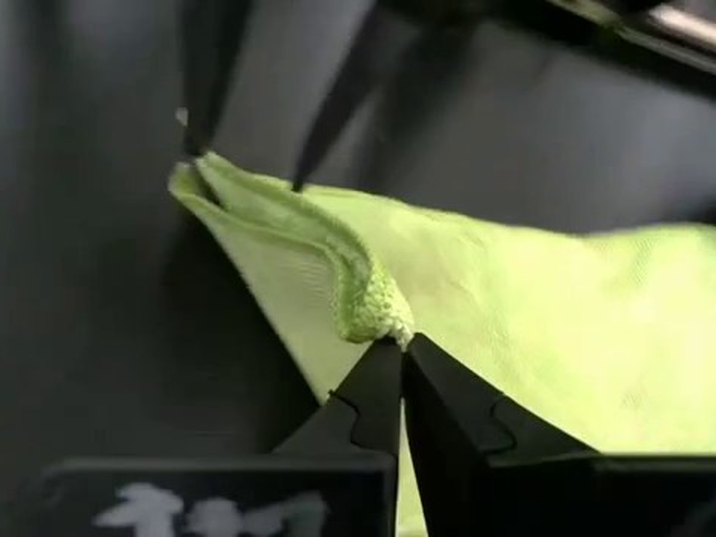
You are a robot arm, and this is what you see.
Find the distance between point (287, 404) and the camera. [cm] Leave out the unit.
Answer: 16.8
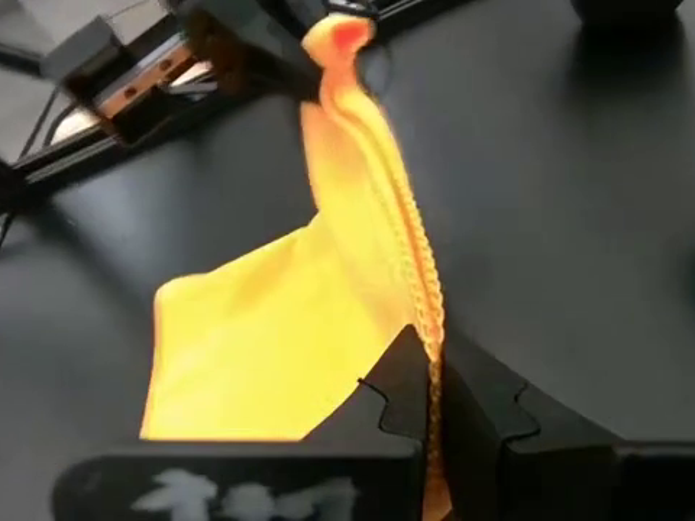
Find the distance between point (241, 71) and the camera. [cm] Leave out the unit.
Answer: 22.5
